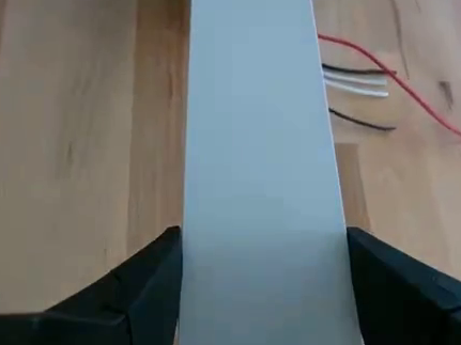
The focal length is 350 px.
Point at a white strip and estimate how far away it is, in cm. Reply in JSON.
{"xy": [269, 323], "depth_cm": 8.7}
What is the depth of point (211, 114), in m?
0.106
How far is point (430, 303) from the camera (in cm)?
6.4
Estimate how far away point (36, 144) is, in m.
0.186
